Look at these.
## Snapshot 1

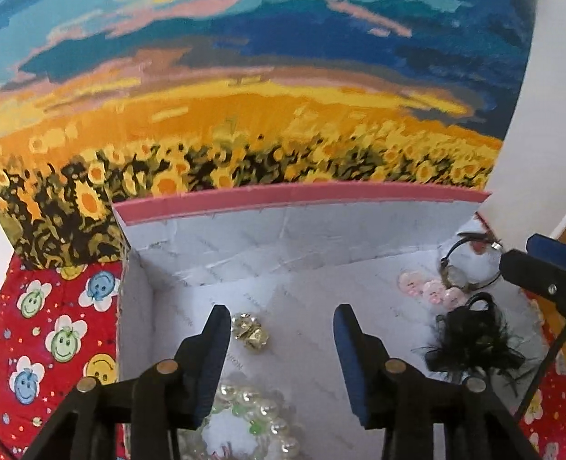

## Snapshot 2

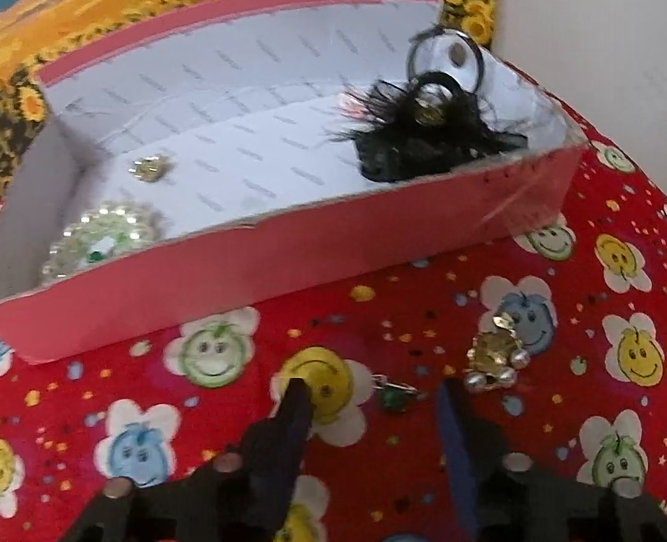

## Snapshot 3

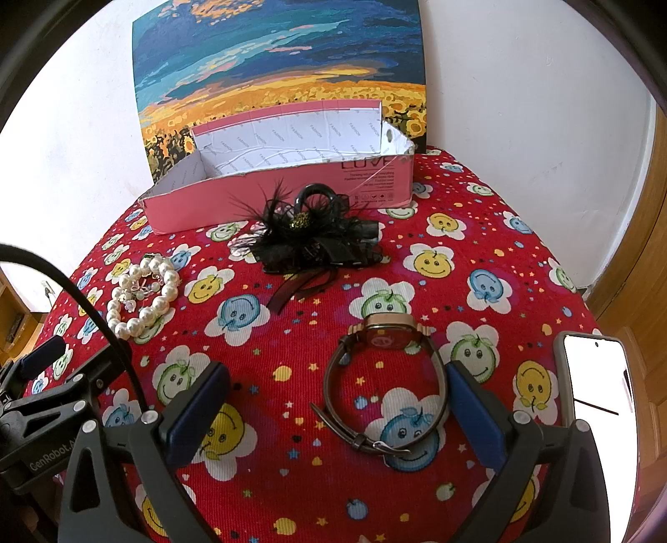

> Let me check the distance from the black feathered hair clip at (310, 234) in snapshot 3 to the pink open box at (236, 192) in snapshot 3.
4.2 inches
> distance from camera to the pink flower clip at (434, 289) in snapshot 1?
8.4 inches
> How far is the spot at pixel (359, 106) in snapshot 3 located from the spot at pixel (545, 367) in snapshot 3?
13.3 inches
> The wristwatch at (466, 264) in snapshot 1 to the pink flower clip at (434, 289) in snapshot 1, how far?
2.0 inches
